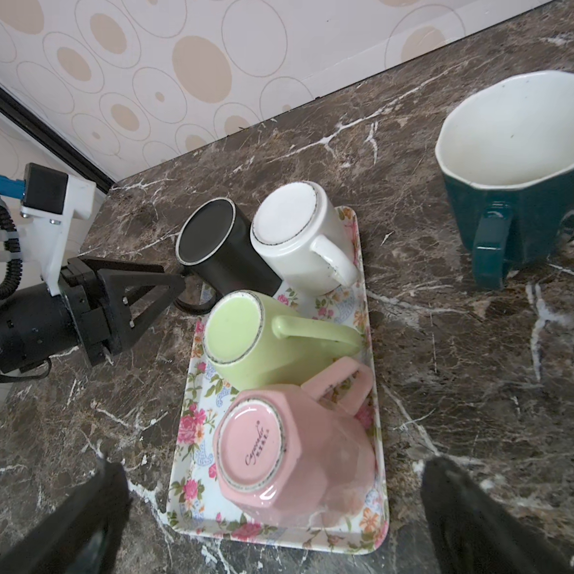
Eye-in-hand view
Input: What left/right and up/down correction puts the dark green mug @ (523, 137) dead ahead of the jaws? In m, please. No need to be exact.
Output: 0.17 m to the right and 0.08 m up
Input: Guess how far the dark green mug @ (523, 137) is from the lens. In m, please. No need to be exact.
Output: Approximately 0.23 m
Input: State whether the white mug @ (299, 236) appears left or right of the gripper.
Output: Right
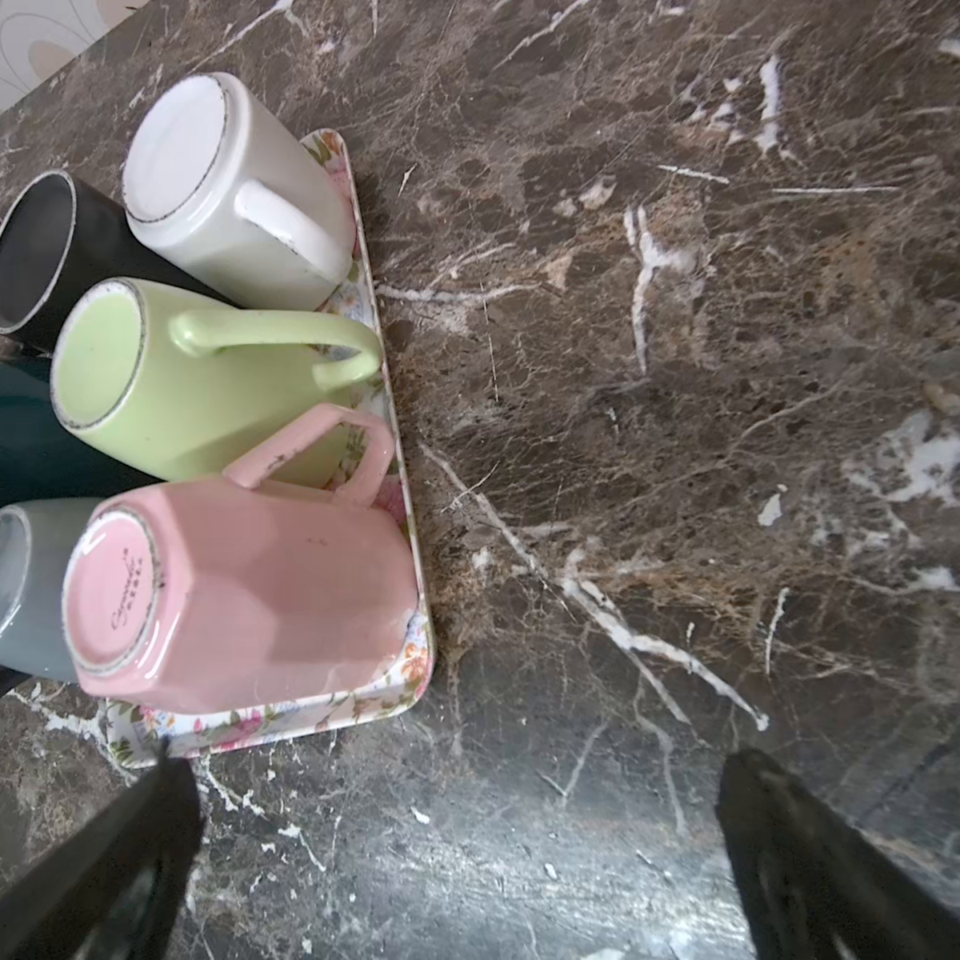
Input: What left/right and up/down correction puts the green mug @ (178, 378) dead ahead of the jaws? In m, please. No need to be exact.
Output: 0.11 m to the left and 0.03 m up
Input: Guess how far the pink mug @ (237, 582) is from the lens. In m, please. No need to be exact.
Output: Approximately 0.16 m
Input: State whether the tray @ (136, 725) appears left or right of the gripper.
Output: Left
